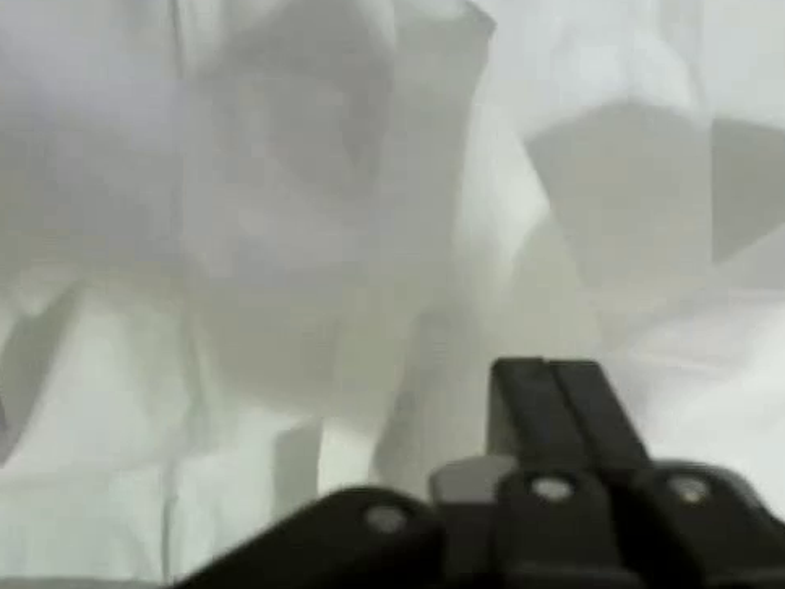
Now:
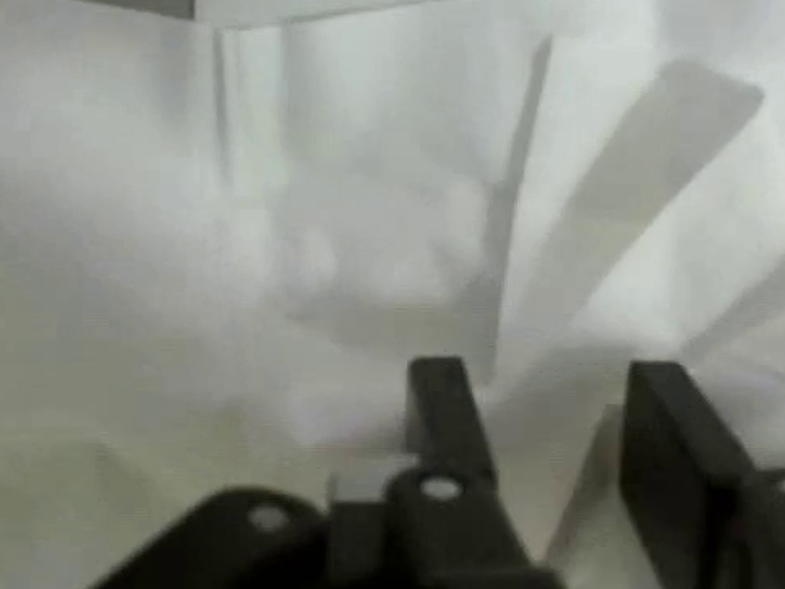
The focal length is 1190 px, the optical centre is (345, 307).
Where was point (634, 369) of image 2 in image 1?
moved
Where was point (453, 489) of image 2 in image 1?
on the gripper
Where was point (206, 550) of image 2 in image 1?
on the gripper
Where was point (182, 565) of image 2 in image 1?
on the gripper
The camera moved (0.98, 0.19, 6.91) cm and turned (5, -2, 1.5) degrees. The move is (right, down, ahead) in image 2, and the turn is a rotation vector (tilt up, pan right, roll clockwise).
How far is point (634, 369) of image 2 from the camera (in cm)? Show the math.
Same point in image 1: it moved, so can't triangulate
Estimated depth ≈ 16.6 cm
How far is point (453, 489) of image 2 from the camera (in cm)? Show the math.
Same point in image 1: it moves with the camera, so can't triangulate
Estimated depth ≈ 12.6 cm
